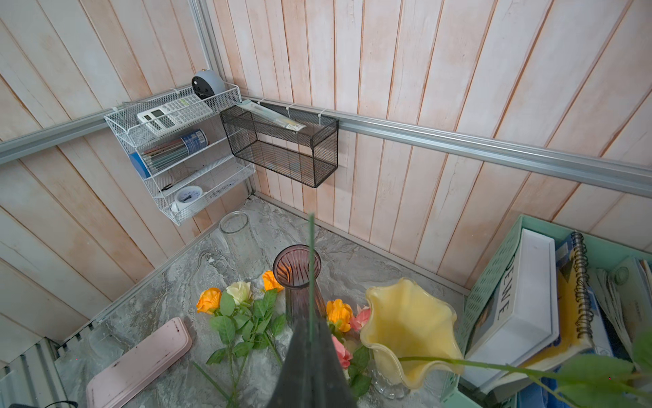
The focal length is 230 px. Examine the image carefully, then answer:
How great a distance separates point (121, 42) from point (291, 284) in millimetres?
655

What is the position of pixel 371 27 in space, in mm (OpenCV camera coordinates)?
(117, -321, 452)

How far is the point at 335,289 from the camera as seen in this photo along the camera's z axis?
65.1cm

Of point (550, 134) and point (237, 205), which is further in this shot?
point (237, 205)

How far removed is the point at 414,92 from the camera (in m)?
0.48

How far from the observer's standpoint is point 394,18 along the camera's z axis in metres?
0.42

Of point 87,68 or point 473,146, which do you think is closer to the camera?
point 473,146

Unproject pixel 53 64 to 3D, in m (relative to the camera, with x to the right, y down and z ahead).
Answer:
(-0.537, -0.264, 0.468)

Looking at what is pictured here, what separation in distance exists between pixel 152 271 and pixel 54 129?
44.7cm

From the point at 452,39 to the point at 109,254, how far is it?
95.5 cm

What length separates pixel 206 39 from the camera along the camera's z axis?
0.66 m

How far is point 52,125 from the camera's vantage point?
495mm

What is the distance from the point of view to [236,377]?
0.51 metres

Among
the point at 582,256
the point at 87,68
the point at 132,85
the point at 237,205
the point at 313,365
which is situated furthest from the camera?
the point at 237,205

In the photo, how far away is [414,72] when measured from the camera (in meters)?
0.46

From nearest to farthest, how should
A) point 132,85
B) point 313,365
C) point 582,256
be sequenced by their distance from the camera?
point 313,365, point 582,256, point 132,85

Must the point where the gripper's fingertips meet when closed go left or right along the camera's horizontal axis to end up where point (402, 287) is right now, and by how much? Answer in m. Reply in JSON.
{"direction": "right", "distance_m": 0.154}

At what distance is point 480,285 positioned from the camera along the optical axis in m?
0.53

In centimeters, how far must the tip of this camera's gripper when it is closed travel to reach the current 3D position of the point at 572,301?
41.4

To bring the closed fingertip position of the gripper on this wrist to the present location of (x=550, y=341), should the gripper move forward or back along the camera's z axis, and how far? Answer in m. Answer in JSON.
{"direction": "forward", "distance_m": 0.195}

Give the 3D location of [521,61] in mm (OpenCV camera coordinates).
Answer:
(338, -210, 367)

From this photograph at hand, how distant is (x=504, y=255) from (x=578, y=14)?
0.35 meters

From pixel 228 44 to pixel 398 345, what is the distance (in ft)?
2.66

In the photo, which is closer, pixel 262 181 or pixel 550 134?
pixel 550 134

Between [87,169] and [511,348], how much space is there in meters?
0.92

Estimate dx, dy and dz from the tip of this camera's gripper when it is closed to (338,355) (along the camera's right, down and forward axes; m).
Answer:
(0.007, -0.006, -0.025)

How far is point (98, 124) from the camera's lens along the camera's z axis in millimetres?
539
